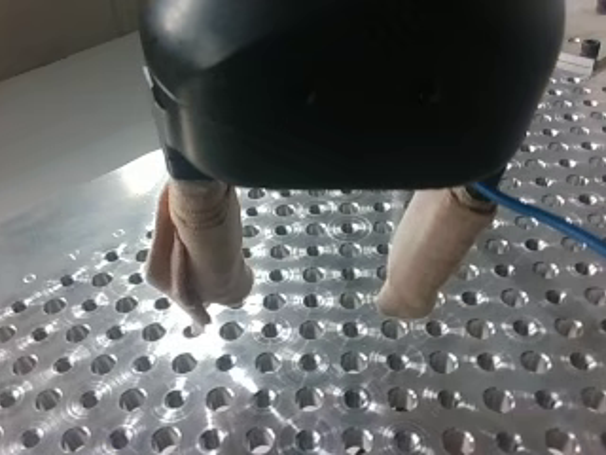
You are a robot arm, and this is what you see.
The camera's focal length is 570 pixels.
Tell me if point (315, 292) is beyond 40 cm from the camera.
no

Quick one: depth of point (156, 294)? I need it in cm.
Roughly 22.1 cm.

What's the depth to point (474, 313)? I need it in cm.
The camera is 20.1 cm from point (474, 313).

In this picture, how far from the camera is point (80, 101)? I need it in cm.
207.5 cm, roughly.

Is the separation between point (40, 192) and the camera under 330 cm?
yes

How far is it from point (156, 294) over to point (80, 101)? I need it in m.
~2.055 m

